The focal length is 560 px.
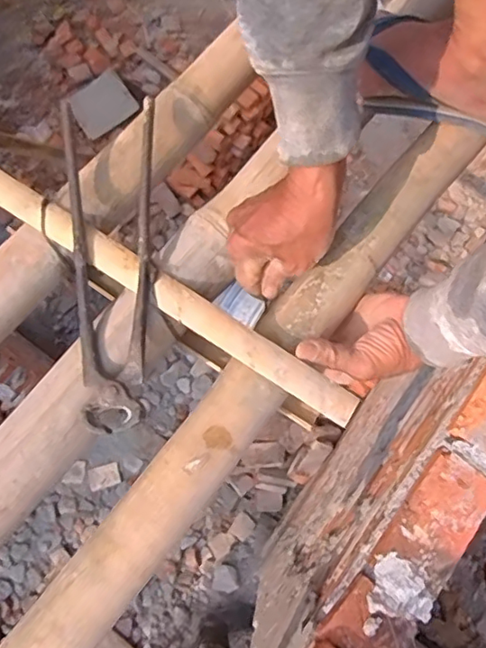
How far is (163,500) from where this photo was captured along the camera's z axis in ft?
1.507

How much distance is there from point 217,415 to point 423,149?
34.2 centimetres

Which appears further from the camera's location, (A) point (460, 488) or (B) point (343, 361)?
(A) point (460, 488)

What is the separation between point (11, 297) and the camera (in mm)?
526

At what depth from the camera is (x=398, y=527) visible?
60.3 cm

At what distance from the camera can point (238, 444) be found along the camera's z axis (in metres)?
0.478

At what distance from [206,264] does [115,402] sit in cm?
14.6

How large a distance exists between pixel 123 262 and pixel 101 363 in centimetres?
9.4

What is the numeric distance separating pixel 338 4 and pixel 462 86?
21.2cm

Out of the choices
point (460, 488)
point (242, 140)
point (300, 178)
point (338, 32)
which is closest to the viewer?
point (338, 32)

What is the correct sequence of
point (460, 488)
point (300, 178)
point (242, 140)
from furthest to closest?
point (242, 140) > point (460, 488) > point (300, 178)

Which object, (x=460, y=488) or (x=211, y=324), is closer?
(x=211, y=324)

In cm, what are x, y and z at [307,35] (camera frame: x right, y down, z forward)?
(4.3, -18.8, 36.7)

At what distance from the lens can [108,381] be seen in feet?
1.532

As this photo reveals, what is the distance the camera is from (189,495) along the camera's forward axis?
1.526 feet

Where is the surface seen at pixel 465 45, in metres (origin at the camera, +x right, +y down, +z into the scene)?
(0.195, -0.243, 0.481)

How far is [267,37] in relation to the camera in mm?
382

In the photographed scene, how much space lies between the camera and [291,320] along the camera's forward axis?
0.506 m

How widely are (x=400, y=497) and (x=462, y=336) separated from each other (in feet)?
1.077

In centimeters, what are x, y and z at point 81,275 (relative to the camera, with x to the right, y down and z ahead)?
(-13.9, -4.2, 50.2)

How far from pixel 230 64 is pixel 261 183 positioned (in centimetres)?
14.9

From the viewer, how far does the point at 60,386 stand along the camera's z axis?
19.02 inches

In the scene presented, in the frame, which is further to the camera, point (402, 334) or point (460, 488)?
point (460, 488)
